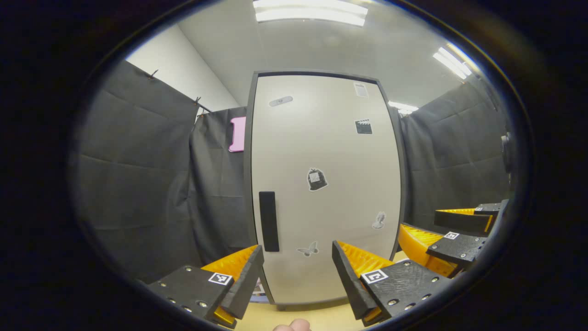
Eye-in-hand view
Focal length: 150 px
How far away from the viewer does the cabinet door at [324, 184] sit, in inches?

12.8 inches

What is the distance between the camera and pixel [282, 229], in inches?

12.2 inches

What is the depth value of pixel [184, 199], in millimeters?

883 millimeters

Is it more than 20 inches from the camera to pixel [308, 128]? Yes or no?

no

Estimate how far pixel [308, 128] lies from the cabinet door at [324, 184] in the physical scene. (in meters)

0.153 meters

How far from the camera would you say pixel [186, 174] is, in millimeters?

967 millimeters

